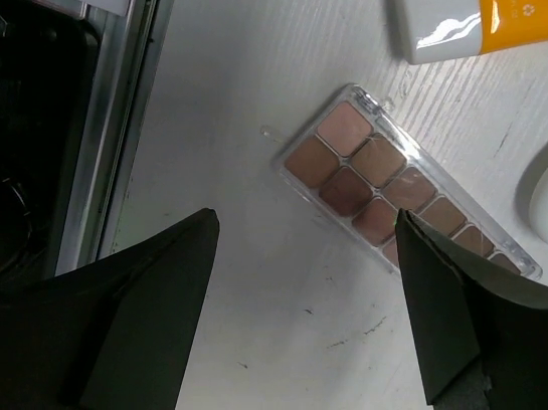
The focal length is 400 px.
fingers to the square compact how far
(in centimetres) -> Roughly 4.3 cm.
